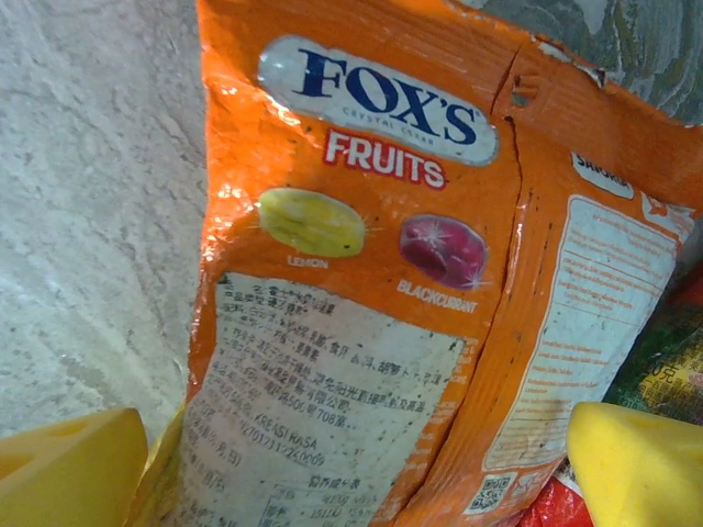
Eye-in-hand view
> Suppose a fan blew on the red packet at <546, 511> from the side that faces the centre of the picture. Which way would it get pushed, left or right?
right
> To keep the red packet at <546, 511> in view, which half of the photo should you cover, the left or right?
left
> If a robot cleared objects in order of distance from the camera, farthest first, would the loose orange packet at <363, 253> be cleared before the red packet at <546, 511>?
no
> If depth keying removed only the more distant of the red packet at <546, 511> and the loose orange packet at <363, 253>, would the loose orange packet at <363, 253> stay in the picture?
yes
